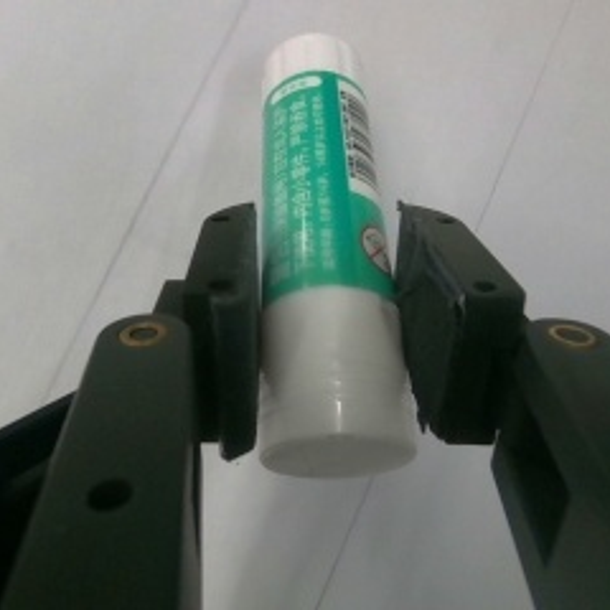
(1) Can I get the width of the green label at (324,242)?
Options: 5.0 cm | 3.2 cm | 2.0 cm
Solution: 2.0 cm
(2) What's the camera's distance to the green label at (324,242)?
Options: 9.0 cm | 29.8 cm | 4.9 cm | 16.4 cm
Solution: 9.0 cm
